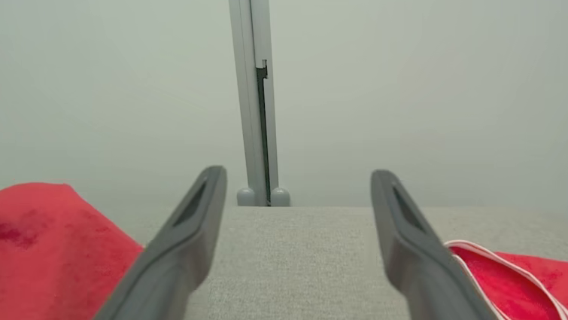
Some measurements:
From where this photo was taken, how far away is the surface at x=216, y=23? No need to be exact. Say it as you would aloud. sixty-four centimetres
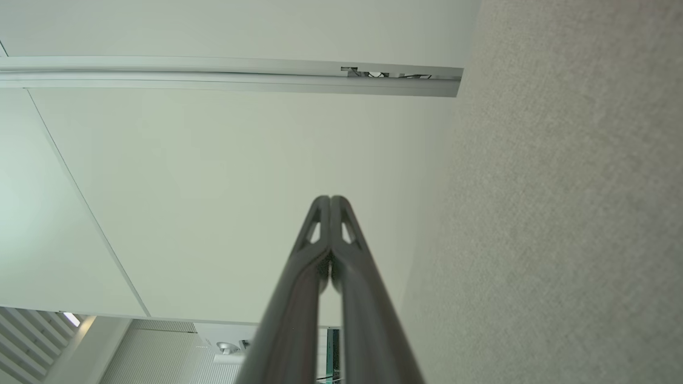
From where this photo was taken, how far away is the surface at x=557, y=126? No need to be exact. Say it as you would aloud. eighteen centimetres
